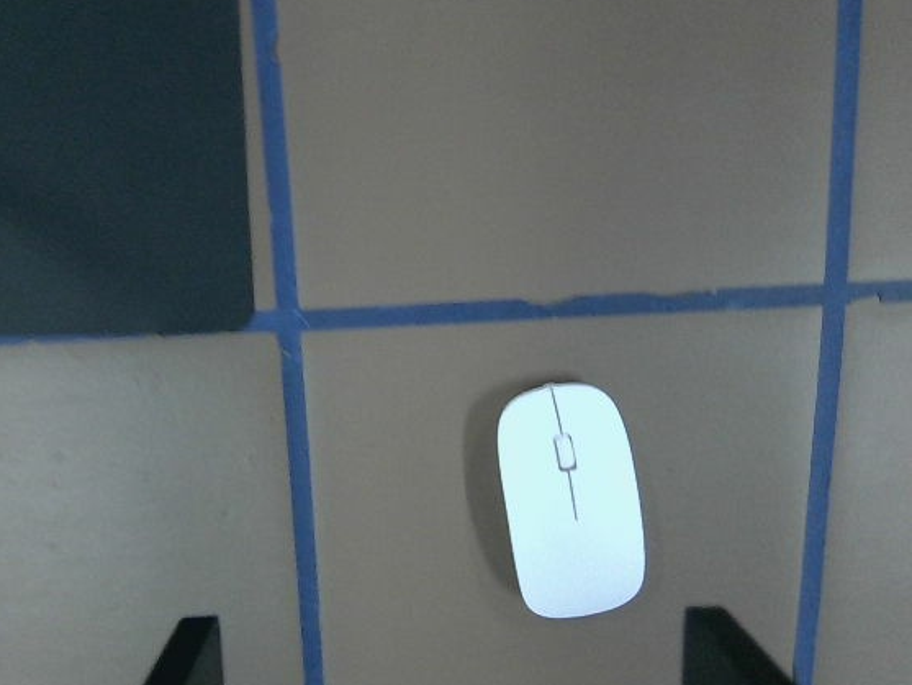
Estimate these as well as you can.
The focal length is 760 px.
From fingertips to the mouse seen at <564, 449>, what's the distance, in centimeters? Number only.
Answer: 17.6
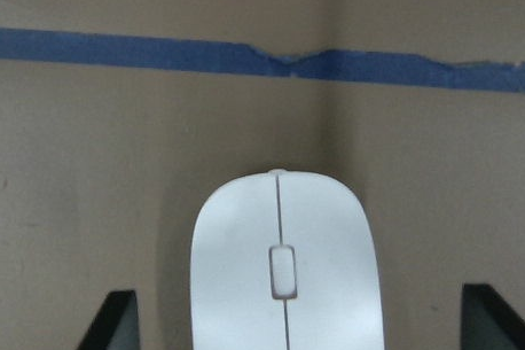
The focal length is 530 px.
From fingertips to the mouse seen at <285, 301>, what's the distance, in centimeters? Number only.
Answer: 0.5
